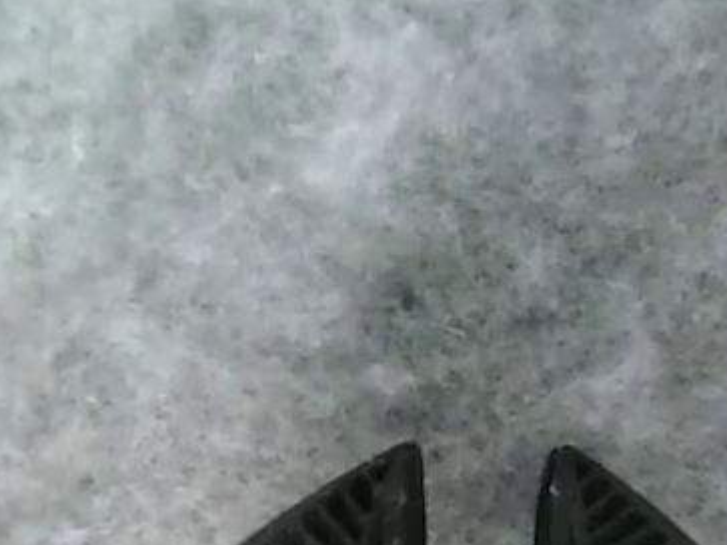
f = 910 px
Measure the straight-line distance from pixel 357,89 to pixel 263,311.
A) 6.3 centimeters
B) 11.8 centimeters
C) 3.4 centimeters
C
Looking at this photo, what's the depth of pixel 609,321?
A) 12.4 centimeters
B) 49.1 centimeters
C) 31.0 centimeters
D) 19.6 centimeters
A
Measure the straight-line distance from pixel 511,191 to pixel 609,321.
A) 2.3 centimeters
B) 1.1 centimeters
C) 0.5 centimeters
A
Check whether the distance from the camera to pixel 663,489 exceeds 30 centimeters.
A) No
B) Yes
A
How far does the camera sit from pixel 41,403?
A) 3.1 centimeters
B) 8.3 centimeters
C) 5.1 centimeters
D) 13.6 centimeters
D
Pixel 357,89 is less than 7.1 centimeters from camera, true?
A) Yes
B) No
B
